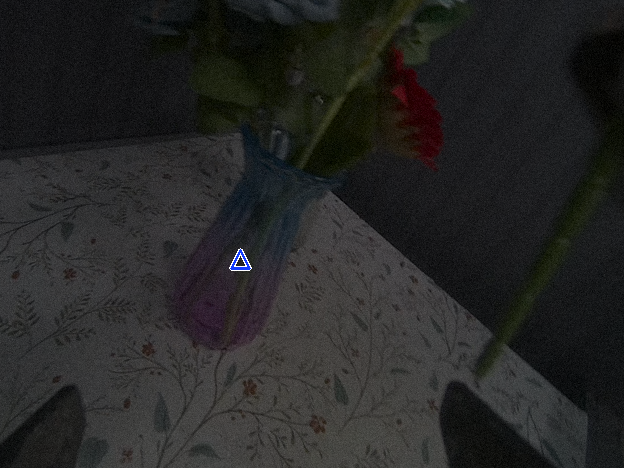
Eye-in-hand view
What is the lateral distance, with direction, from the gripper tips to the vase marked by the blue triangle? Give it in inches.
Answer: left: 0.6 inches
